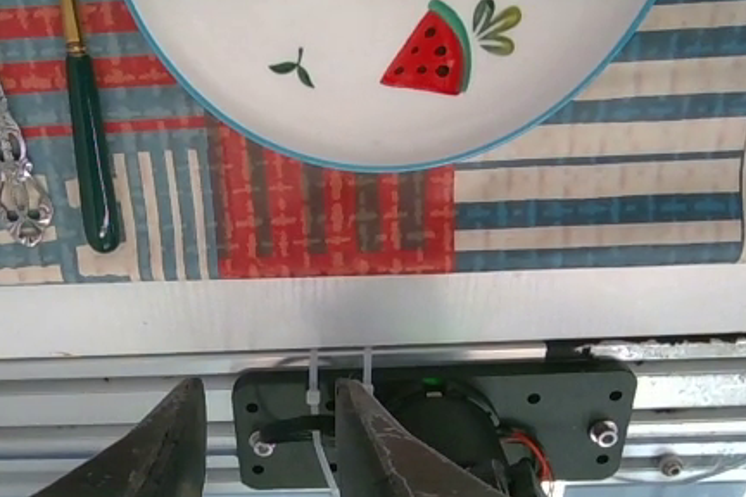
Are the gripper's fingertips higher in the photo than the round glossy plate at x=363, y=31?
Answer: no
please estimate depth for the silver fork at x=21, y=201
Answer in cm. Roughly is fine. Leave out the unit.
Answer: 30
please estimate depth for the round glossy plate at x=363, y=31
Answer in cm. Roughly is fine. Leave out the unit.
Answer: 26
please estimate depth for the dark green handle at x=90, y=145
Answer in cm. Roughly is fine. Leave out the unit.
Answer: 28
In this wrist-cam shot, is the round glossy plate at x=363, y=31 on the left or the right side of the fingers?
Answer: right
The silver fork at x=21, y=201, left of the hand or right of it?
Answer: left
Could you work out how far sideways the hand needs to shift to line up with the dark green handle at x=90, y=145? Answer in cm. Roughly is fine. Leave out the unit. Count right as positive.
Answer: -8
